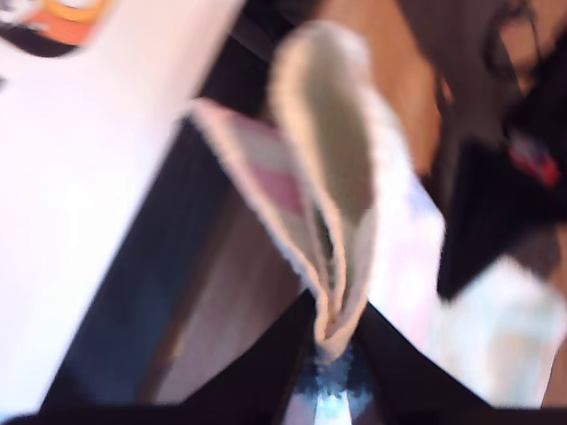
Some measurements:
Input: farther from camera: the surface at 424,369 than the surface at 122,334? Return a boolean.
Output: false
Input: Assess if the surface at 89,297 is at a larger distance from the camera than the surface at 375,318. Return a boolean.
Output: true
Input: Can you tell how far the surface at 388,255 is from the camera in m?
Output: approx. 0.248 m
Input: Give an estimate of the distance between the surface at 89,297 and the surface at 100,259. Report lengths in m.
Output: approx. 0.013 m
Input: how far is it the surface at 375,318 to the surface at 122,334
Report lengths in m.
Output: approx. 0.110 m
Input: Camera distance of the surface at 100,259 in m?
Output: approx. 0.185 m
